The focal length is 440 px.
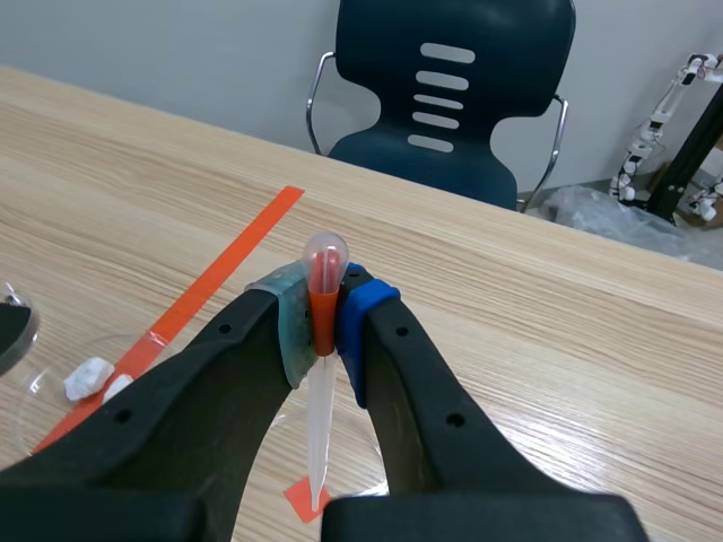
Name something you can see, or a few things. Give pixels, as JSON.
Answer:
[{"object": "clear pipette", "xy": [321, 417]}]

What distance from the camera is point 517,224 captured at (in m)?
0.409

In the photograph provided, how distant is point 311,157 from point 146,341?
0.252 m

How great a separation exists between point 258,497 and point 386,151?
2.895 ft

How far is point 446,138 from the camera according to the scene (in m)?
1.018

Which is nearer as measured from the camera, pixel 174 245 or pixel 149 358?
pixel 149 358

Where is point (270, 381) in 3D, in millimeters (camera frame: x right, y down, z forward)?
(-21, 25, 96)

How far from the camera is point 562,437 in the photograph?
0.269 m

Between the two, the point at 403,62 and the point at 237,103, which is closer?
the point at 403,62

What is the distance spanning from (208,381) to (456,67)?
93.7 cm

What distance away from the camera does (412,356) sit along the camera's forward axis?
79 mm

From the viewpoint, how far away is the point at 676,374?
0.306 metres

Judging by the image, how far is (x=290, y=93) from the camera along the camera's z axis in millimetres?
1067

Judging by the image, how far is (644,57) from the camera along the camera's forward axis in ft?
4.026

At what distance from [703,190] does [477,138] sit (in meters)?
1.020

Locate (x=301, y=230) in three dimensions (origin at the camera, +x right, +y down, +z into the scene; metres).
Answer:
(-0.058, -0.032, 0.383)

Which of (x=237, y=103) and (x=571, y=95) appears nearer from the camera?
(x=237, y=103)

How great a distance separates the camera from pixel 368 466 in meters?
0.249
